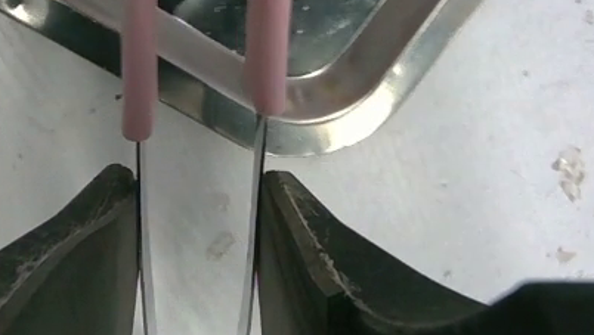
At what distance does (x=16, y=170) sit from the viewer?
0.603 feet

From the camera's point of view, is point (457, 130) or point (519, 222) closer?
point (457, 130)

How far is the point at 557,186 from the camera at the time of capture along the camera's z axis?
0.238 metres

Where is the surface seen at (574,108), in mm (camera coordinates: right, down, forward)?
(90, -20, 223)

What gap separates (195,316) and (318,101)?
0.089m

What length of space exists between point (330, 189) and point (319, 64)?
0.147 ft

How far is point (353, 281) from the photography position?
8.6 cm

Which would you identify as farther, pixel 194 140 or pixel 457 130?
pixel 457 130

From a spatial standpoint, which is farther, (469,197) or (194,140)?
(469,197)

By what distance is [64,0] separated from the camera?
0.155 m

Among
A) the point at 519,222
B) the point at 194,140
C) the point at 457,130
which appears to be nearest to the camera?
the point at 194,140

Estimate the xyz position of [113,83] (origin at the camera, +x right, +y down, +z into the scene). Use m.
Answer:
(-0.053, -0.024, 0.179)

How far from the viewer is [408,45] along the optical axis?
7.71 inches

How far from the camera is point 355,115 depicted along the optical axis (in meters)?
0.203

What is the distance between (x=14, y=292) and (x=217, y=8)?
11.9 cm

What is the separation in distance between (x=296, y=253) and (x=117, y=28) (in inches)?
3.89

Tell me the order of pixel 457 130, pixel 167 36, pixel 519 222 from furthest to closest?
pixel 519 222, pixel 457 130, pixel 167 36

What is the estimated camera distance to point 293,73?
7.51 inches

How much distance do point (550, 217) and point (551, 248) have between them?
0.045ft

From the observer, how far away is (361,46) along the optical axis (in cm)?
19.0

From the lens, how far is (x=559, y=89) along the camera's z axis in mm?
219

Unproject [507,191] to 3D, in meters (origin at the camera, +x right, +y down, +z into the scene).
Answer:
(0.071, 0.007, 0.233)

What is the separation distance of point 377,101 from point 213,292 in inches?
3.36
